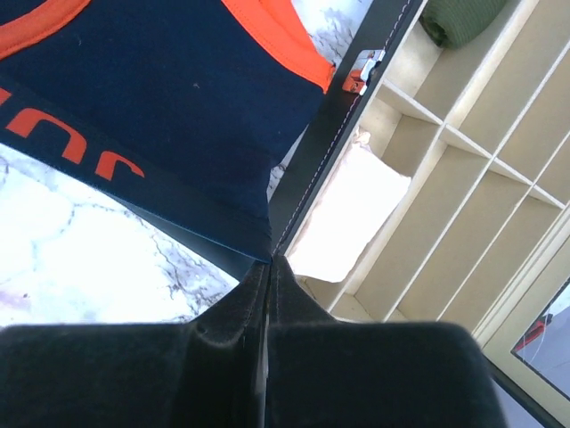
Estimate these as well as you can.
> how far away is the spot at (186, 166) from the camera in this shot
Roughly 20.8 cm.
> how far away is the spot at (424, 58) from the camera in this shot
Roughly 25.4 cm.
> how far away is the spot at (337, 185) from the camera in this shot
Roughly 22.2 cm.
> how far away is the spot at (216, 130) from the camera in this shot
Roughly 21.5 cm.
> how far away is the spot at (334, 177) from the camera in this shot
Roughly 22.0 cm.
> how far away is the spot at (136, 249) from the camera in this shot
Roughly 24.9 cm.
